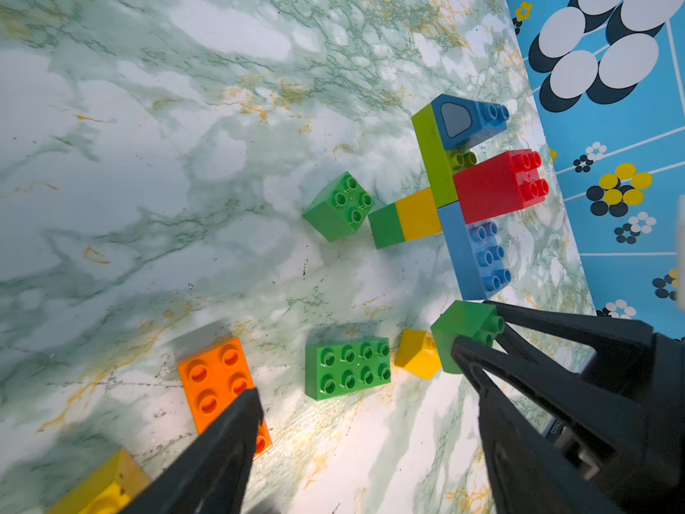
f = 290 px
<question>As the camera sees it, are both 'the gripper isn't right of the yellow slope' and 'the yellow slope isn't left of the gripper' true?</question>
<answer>yes</answer>
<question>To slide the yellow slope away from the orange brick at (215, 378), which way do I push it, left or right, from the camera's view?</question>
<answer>right</answer>
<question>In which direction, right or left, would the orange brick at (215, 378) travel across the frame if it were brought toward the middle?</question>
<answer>right</answer>
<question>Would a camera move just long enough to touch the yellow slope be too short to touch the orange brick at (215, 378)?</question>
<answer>no</answer>
